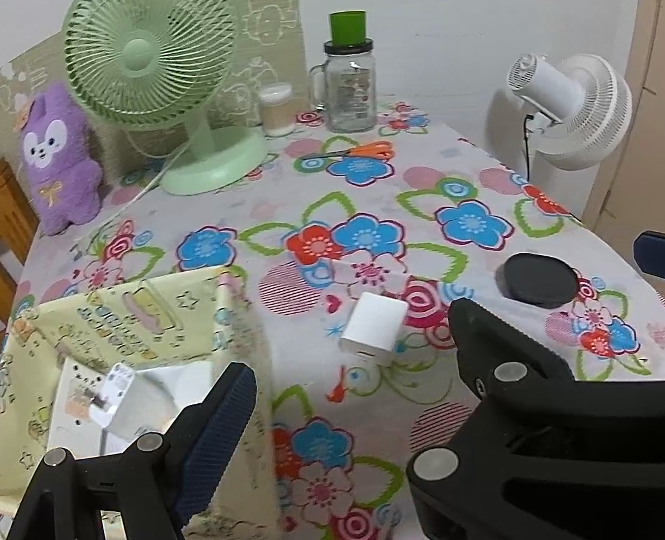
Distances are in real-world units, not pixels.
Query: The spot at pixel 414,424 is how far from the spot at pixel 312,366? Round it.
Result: 3 in
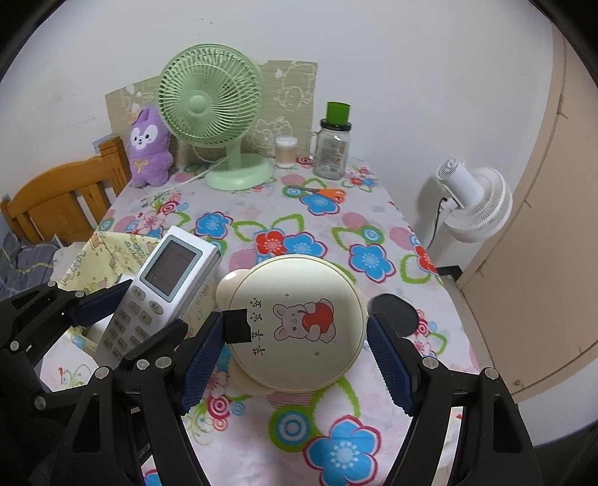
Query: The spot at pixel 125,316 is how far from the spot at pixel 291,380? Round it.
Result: 4 in
